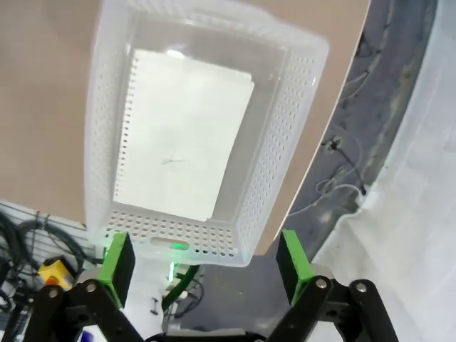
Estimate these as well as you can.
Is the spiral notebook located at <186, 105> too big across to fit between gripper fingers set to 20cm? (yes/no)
No.
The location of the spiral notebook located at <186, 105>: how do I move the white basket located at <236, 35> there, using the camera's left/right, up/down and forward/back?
Left 6.0cm, down 7.5cm, forward 3.4cm.
